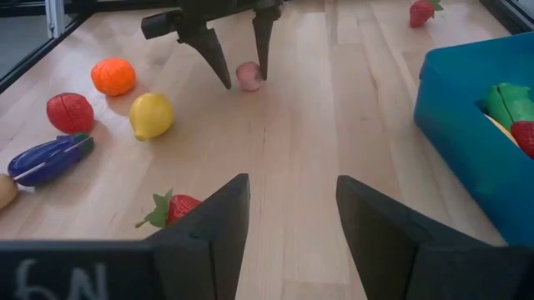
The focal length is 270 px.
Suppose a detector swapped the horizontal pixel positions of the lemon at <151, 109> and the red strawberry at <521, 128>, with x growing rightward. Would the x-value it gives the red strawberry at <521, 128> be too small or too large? Too small
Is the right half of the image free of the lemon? Yes
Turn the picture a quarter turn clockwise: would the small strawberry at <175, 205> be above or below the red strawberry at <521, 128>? Above
